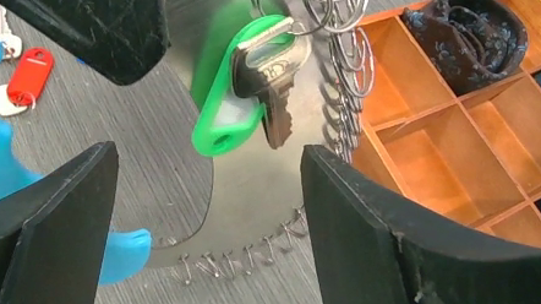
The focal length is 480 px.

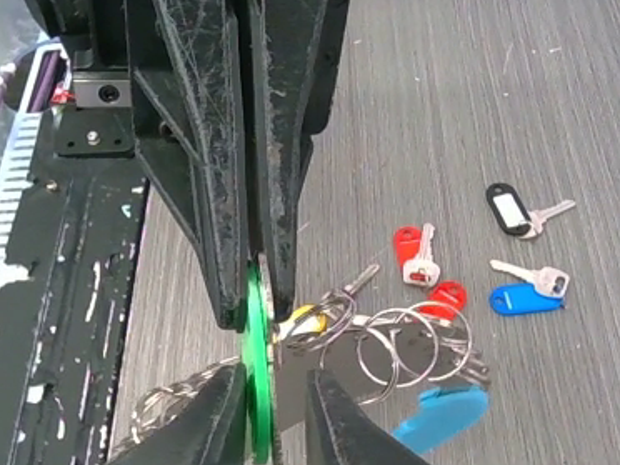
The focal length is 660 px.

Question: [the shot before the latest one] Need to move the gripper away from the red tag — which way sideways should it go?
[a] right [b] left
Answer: [a]

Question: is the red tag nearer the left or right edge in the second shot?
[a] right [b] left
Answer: [a]

